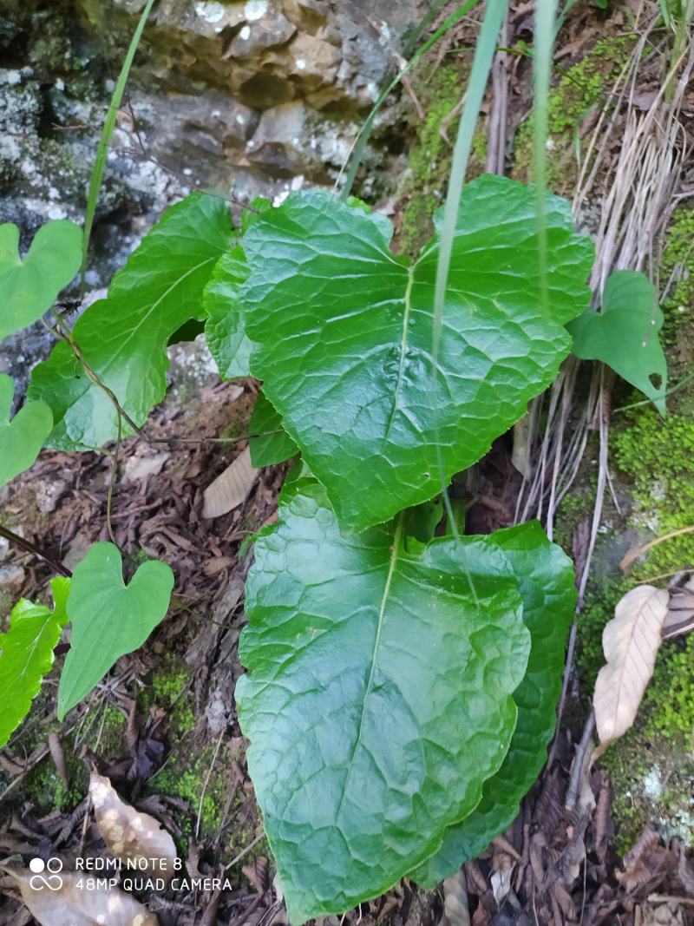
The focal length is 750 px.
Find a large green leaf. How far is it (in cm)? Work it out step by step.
Pixel: (530, 696)
Opposite edges: (430, 888), (558, 547)
Span in the image = sqrt((558 - 430)**2 + (888 - 547)**2) = 364 px
True span ~ 15.2 cm
Distance from the camera = focal length * true span / span in the image = 750 * 15.2 / 364 = 31.3 cm
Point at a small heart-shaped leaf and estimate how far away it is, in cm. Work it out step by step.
Pixel: (109, 617)
Opposite edges: (59, 719), (150, 561)
Span in the image = sqrt((150 - 59)**2 + (719 - 561)**2) = 182 px
True span ~ 8.1 cm
Distance from the camera = focal length * true span / span in the image = 750 * 8.1 / 182 = 33.4 cm
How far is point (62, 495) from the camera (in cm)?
50.5
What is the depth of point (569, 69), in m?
0.432
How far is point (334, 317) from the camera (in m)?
0.330
